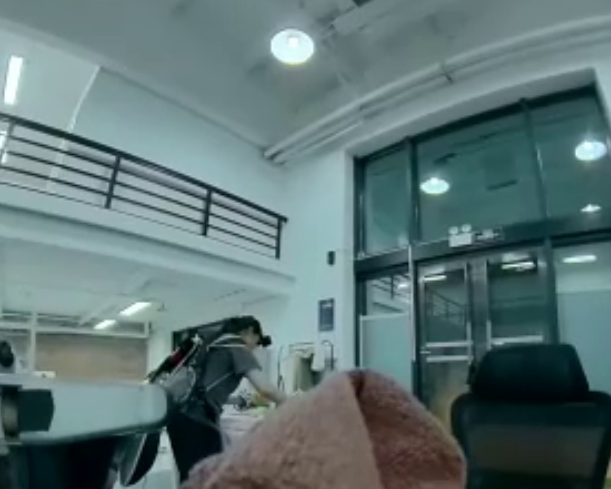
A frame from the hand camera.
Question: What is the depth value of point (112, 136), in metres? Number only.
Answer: 4.098

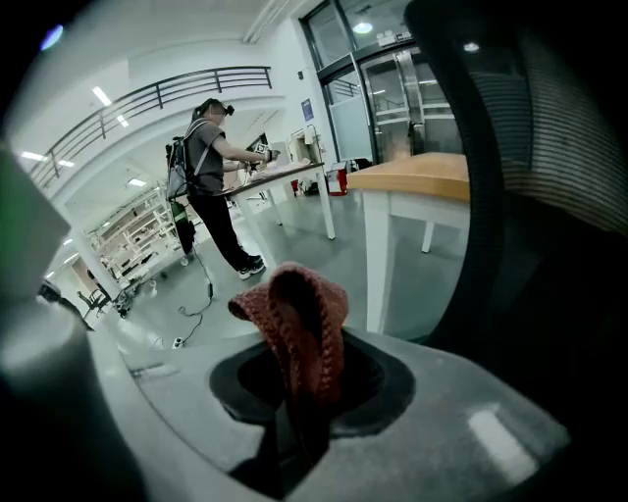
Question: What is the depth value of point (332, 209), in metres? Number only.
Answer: 2.281

